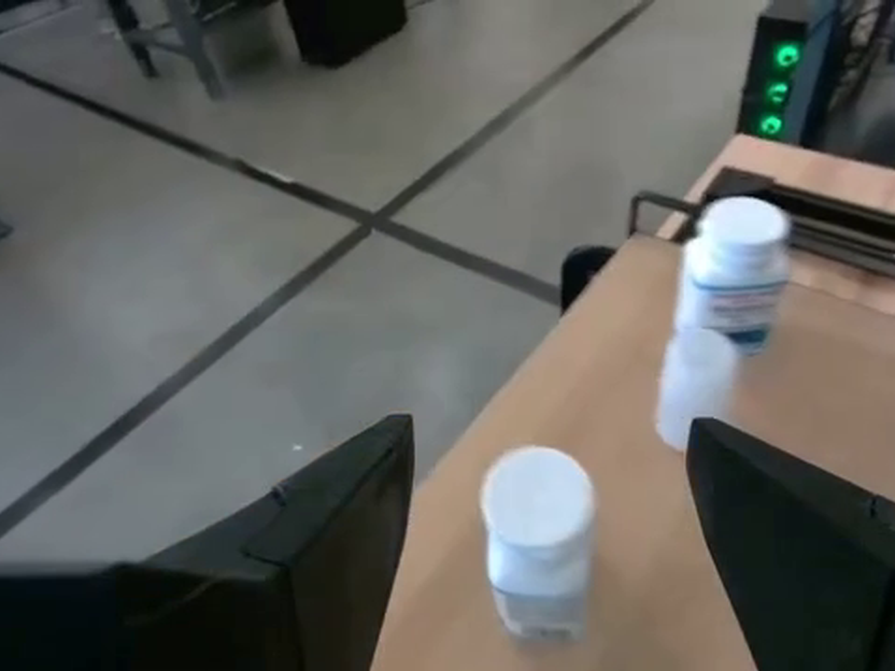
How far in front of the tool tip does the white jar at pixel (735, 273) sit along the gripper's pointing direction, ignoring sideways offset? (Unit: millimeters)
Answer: Around 203 mm
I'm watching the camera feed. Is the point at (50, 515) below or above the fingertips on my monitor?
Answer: Below
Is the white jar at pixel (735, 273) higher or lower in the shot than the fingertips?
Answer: Higher
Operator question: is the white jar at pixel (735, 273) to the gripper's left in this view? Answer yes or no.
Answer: No
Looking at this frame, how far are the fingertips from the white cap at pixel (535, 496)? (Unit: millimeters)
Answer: Around 108 mm
